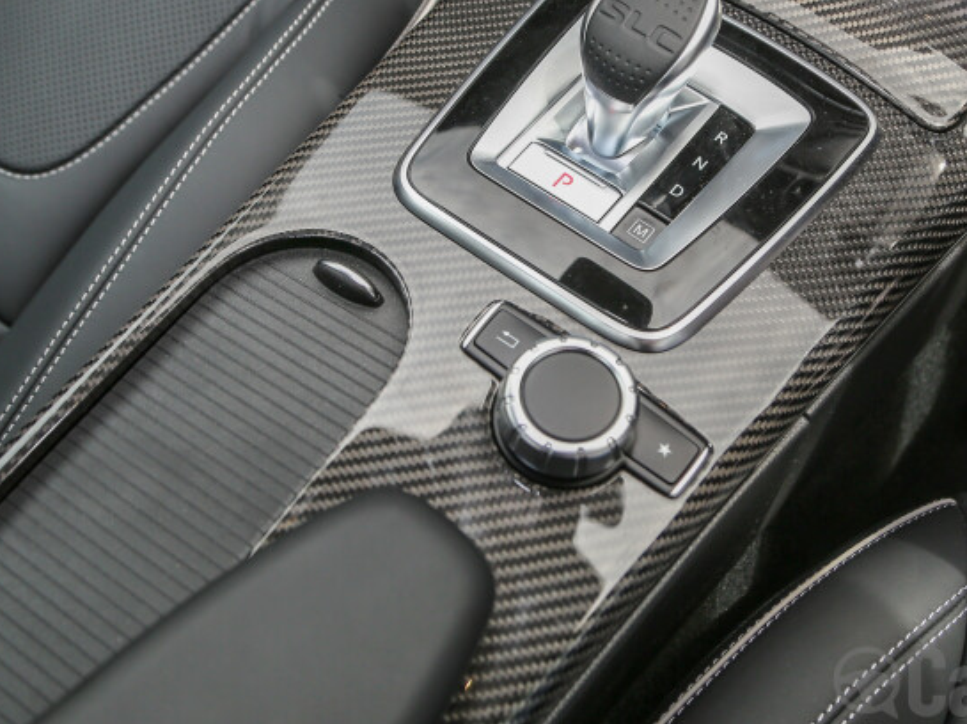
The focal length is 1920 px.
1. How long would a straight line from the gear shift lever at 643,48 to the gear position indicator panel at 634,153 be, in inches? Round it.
approximately 2 in
